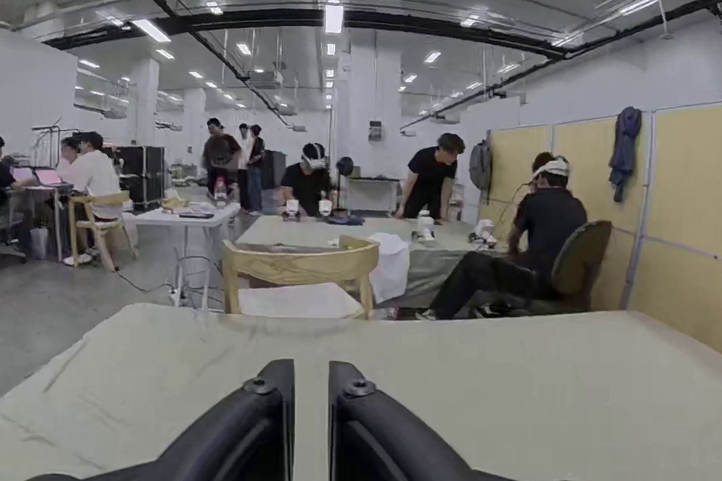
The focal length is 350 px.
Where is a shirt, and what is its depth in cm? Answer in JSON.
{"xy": [314, 186], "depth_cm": 322.9}
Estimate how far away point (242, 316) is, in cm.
107.4
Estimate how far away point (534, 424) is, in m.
0.540
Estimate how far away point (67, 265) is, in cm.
273.4
